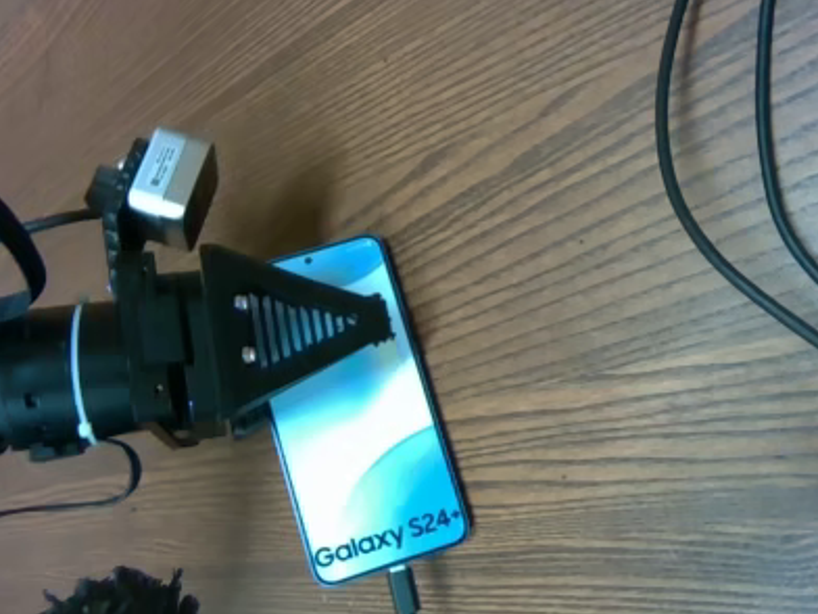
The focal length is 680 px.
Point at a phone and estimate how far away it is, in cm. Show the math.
Location: (357, 433)
Edges: (273, 431), (431, 386)
Size in pixels = sqrt((431 - 273)**2 + (431 - 386)**2) = 164 px
Actual size ~ 8.1 cm
Depth = focal length * actual size / size in pixels = 680 * 8.1 / 164 = 33.6 cm
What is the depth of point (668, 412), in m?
0.27
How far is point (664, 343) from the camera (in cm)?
27.0
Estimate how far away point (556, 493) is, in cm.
30.1
